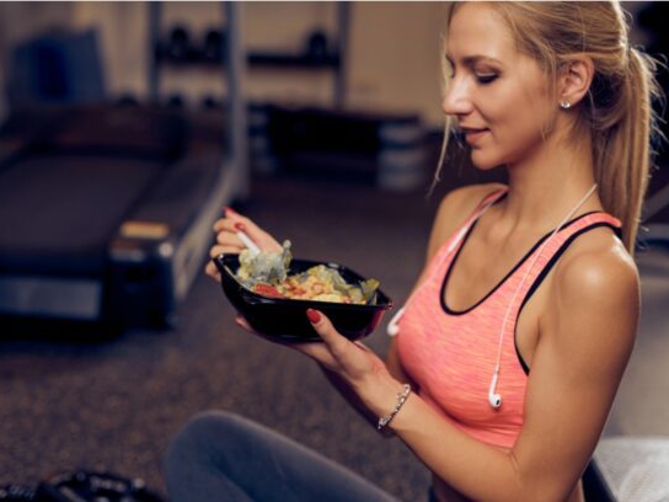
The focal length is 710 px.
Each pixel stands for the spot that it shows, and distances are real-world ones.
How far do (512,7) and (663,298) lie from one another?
2.19 meters

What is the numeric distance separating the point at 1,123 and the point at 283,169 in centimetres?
166

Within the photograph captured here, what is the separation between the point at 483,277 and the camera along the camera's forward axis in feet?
3.27

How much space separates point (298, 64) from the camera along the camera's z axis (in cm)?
485

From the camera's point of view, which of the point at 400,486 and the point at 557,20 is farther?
the point at 400,486

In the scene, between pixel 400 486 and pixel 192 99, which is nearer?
pixel 400 486

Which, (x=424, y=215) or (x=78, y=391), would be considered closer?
(x=78, y=391)

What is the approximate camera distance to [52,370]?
2.22 meters

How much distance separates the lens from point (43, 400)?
6.73ft

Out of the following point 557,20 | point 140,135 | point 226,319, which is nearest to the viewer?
point 557,20

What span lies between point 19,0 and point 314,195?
7.22ft

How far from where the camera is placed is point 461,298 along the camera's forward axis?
101 centimetres

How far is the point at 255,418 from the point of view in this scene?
6.69 feet

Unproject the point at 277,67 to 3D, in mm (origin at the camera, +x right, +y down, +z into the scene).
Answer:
(-428, -1373, 5310)

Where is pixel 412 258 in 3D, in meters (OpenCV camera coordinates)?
(0.35, 0.04, 3.20)

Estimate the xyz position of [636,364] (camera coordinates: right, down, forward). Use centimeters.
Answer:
(93, 35, 224)

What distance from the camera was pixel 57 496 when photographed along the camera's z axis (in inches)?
57.4

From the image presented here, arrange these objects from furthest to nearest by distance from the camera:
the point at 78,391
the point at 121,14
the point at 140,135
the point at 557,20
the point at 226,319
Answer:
the point at 121,14 > the point at 140,135 > the point at 226,319 > the point at 78,391 > the point at 557,20

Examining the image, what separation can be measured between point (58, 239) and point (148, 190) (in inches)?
19.7

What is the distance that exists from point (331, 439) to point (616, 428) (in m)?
0.74

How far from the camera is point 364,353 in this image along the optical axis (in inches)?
32.3

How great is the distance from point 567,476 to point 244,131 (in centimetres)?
309

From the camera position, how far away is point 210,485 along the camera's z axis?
107cm
